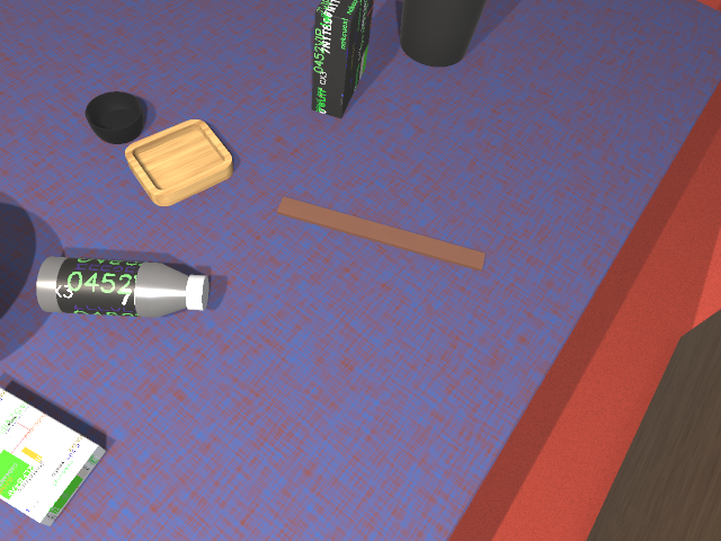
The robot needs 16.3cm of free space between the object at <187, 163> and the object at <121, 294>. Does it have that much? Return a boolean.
false
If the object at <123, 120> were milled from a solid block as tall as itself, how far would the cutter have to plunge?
roughly 2.1cm
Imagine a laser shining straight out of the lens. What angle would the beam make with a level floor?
roughly 59 degrees
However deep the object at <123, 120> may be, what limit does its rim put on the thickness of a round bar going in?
roughly 5.3cm
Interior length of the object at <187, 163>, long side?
roughly 7.4cm
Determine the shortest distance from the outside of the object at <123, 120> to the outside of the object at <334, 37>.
roughly 17.8cm
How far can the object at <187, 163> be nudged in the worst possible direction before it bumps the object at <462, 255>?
roughly 6.0cm
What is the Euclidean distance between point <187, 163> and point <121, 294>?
roughly 17.4cm
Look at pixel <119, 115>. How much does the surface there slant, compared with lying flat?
roughly 1 degree
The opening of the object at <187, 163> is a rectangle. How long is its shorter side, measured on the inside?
roughly 6.2cm
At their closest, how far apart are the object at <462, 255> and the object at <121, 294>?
roughly 10.5cm
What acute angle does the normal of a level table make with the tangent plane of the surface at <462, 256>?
roughly 89 degrees
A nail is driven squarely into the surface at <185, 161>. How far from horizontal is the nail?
roughly 90 degrees
